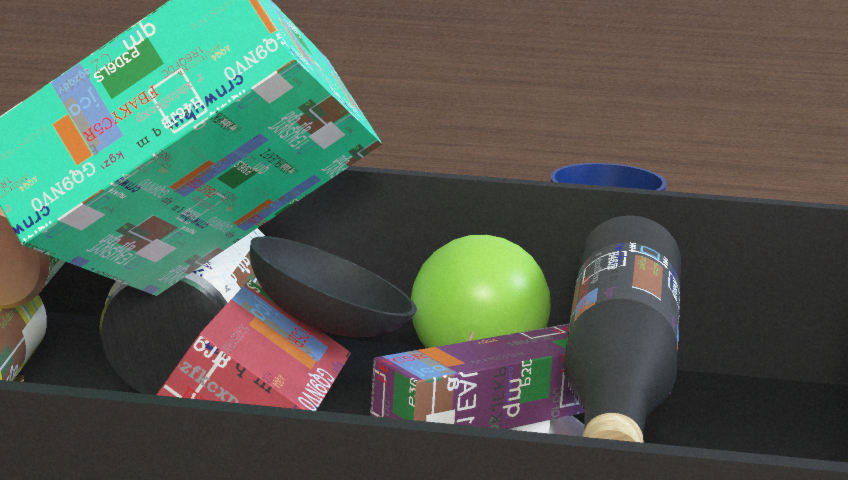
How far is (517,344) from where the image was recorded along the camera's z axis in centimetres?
106.7

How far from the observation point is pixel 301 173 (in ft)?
3.440

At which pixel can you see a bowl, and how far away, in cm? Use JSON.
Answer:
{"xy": [332, 282], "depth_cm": 108.5}

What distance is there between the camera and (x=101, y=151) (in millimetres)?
902

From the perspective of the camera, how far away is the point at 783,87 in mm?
1983

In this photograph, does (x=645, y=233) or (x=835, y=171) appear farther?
(x=835, y=171)

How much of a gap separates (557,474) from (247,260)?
1.277ft

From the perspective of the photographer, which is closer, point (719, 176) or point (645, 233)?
point (645, 233)

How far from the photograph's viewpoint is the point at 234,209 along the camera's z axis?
1.038 m

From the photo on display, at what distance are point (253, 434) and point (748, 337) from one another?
460mm

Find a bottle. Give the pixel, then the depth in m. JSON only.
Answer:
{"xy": [624, 326], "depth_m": 0.975}

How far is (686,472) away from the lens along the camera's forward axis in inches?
31.96

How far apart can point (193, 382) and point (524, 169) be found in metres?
0.746

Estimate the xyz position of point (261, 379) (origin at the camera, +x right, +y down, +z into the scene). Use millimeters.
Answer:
(-82, 70, 943)

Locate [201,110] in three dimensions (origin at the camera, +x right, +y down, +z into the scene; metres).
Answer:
(-0.107, -0.062, 0.896)

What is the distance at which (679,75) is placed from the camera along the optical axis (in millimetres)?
2018

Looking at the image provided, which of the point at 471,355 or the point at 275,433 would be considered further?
the point at 471,355

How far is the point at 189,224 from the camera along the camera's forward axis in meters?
1.017

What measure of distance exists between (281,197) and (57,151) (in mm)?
188
